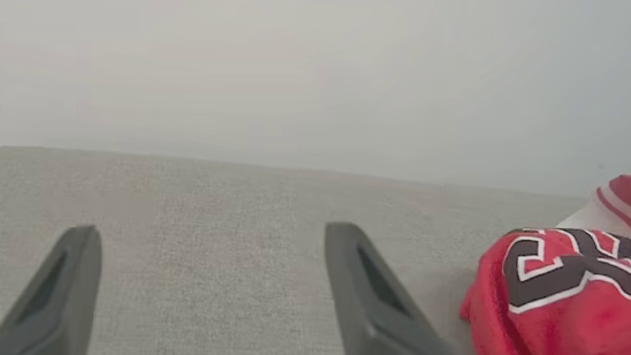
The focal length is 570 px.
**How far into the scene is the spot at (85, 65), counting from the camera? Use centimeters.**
62.3 cm

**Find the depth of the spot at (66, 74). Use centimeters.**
62.6 cm

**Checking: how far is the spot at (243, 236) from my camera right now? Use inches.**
14.7 in

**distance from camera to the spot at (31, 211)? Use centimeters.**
37.1 cm

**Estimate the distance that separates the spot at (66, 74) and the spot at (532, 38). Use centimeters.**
54.0 cm

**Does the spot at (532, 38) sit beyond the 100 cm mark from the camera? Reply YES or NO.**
NO

